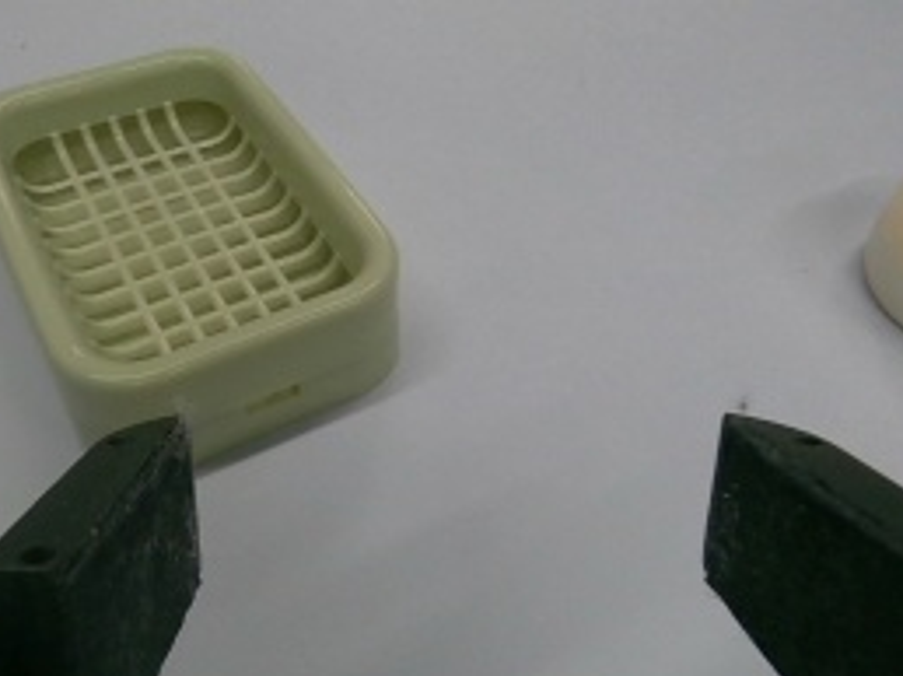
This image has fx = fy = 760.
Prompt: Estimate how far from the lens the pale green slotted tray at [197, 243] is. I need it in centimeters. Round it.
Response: 21 centimeters.

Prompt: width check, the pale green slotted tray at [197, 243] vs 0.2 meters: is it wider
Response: No.

